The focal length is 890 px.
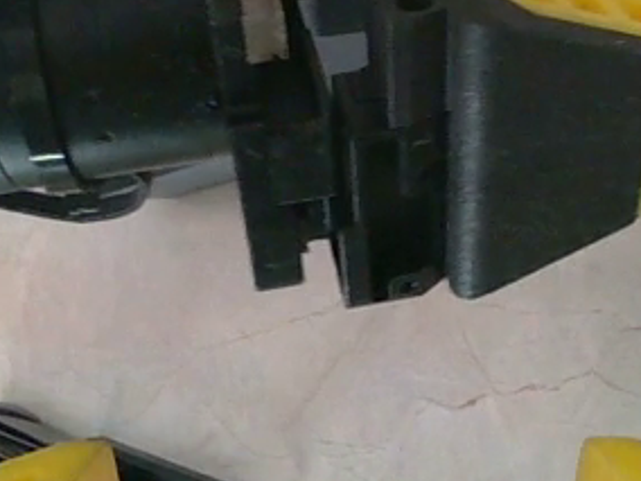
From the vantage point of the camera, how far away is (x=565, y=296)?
266mm

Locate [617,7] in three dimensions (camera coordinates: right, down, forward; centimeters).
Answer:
(5.0, -3.9, 14.6)

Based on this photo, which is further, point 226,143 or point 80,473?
point 226,143

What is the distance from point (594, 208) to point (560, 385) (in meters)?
0.119

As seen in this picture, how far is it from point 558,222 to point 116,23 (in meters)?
0.088

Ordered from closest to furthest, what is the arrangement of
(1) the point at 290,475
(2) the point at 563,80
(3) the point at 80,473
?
(3) the point at 80,473
(2) the point at 563,80
(1) the point at 290,475

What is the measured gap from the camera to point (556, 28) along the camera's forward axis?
132 millimetres

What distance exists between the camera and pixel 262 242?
164mm

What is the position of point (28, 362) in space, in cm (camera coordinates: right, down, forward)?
(-17.9, 7.4, 55.5)

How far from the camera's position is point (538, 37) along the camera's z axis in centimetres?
13.0

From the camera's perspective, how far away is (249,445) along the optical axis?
1.230 ft

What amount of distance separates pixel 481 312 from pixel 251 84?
165mm

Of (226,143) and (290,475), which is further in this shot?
(290,475)

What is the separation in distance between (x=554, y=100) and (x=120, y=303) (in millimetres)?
370

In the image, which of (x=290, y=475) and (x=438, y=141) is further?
(x=290, y=475)

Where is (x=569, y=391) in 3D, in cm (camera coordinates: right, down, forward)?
(7.3, 4.3, 26.2)

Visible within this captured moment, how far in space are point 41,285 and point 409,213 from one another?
44.0cm

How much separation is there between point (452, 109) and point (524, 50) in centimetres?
1.6

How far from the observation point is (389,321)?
321mm

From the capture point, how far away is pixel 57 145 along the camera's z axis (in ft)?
0.544

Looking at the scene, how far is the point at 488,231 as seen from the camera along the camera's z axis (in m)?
0.155

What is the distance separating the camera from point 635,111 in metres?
0.144

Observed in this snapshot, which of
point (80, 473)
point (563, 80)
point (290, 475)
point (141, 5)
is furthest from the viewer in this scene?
point (290, 475)
